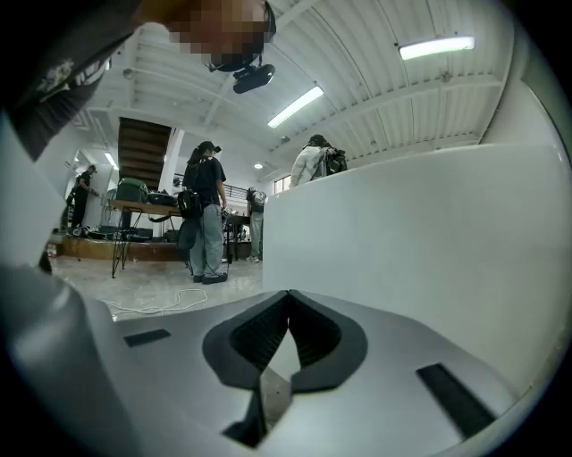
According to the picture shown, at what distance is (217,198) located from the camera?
4.348 feet

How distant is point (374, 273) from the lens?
19.9cm

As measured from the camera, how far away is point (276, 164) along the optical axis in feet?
13.719

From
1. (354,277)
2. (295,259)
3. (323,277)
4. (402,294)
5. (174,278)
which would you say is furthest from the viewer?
(174,278)

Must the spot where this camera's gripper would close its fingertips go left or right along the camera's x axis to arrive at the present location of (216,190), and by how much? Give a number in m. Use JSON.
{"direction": "left", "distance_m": 0.748}

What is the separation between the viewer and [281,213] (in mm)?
364

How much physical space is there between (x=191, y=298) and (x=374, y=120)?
14.001 ft

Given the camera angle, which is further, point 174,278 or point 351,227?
point 174,278

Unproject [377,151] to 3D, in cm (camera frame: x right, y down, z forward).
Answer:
(275.3, -227.3, 334.1)

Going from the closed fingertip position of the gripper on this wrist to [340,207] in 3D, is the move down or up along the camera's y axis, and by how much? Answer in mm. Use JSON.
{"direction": "up", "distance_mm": 89}

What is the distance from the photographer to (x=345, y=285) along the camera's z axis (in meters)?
0.231

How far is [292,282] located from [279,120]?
294.8 centimetres

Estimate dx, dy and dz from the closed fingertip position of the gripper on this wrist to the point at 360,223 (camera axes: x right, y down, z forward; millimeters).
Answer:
(138, -57, 117)

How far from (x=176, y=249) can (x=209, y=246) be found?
159.4 cm

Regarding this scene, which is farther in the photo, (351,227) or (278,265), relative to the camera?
(278,265)

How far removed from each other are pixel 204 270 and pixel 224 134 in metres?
3.286

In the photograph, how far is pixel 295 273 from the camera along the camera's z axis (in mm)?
316

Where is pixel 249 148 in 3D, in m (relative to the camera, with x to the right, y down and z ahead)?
(-1.040, -2.176, 3.419)

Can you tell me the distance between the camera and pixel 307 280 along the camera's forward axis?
0.289 meters

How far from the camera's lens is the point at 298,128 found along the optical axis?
2849 millimetres

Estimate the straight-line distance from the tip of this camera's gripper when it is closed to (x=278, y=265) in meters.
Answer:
0.259

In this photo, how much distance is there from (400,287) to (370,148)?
14.851 ft

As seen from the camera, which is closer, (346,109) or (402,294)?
(402,294)

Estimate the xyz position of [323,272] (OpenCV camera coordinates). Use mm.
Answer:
(76, 96, 265)

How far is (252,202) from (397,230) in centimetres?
267.2

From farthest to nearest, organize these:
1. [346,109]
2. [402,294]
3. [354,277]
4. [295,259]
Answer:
[346,109]
[295,259]
[354,277]
[402,294]

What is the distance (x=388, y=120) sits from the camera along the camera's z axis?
2136 mm
